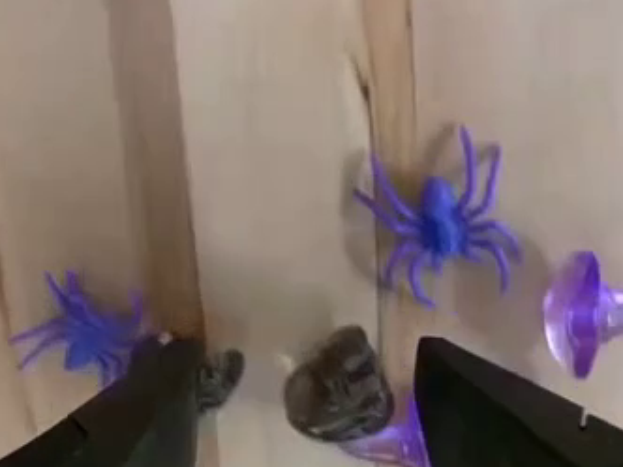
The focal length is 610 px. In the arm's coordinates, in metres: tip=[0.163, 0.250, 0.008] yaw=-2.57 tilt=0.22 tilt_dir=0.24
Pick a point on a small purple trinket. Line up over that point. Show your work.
Small purple trinket: at (595, 312)
Spot straight below the gripper: (327, 327)
Offset right in the image ≈ 0.049 m
Offset up in the image ≈ 0.008 m
Image right, in the arm's axes = (cos(yaw), sin(yaw)) = (cos(-2.57), sin(-2.57)) = (-0.841, -0.541)
Image up, in the arm's axes = (-sin(yaw), cos(yaw)) = (0.541, -0.841)
Move = offset right × image right + offset up × image up = 0.049 × (-0.841, -0.541) + 0.008 × (0.541, -0.841) = (-0.037, -0.033) m
Goal = tip + move = (0.163, 0.250) + (-0.037, -0.033) = (0.126, 0.217) m
Distance to move = √((-0.037)² + (-0.033)²) = 0.050 m
Lined up before the move (within 0.02 m)? 0.050 ≥ 0.02, so no
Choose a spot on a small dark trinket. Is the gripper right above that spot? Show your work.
Small dark trinket: at (336, 389)
Spot straight below the gripper: (327, 327)
Offset right in the image ≈ 0.003 m
Offset up in the image ≈ -0.012 m
Image right, in the arm's axes = (cos(yaw), sin(yaw)) = (cos(-2.57), sin(-2.57)) = (-0.841, -0.541)
Image up, in the arm's axes = (-sin(yaw), cos(yaw)) = (0.541, -0.841)
Move = offset right × image right + offset up × image up = 0.003 × (-0.841, -0.541) + (-0.012) × (0.541, -0.841) = (-0.009, 0.008) m
Goal = tip + move = (0.163, 0.250) + (-0.009, 0.008) = (0.154, 0.258) m
Distance to move = √((-0.009)² + 0.008²) = 0.012 m
Lined up (within 0.02 m)? 0.012 < 0.02, so yes
